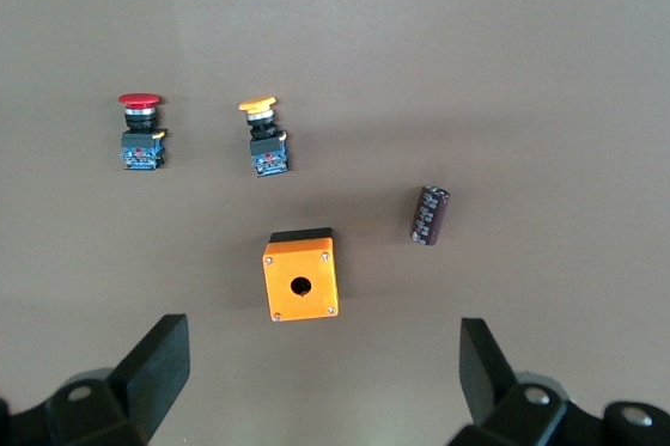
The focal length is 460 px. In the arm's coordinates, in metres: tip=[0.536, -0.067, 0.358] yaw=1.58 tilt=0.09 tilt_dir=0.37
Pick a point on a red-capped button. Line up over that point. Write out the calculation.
Red-capped button: pixel (132, 99)
Spot straight below the gripper: (336, 150)
Error right in the image ≈ -0.206 m
Error up in the image ≈ 0.063 m
Image right, in the arm's axes = (cos(yaw), sin(yaw)) = (cos(1.58), sin(1.58)) = (-0.009, 1.000)
Image up, in the arm's axes = (-sin(yaw), cos(yaw)) = (-1.000, -0.009)
Move = error right · image right + error up · image up = -0.206 · (-0.009, 1.000) + 0.063 · (-1.000, -0.009) = (-0.061, -0.207) m
Target = tip + move = (0.536, -0.067) + (-0.061, -0.207) = (0.475, -0.274) m
Length of the move = √((-0.061)² + (-0.207)²) = 0.216 m
Lined up to begin with (within 0.02 m)? 0.216 ≥ 0.02, so no
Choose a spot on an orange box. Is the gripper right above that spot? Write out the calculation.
Orange box: pixel (299, 257)
Spot straight below the gripper: (336, 150)
Error right in the image ≈ -0.040 m
Error up in the image ≈ -0.102 m
Image right, in the arm's axes = (cos(yaw), sin(yaw)) = (cos(1.58), sin(1.58)) = (-0.009, 1.000)
Image up, in the arm's axes = (-sin(yaw), cos(yaw)) = (-1.000, -0.009)
Move = error right · image right + error up · image up = -0.040 · (-0.009, 1.000) + (-0.102) · (-1.000, -0.009) = (0.102, -0.039) m
Target = tip + move = (0.536, -0.067) + (0.102, -0.039) = (0.638, -0.106) m
Length of the move = √(0.102² + (-0.039)²) = 0.109 m
Lined up (within 0.02 m)? 0.109 ≥ 0.02, so no
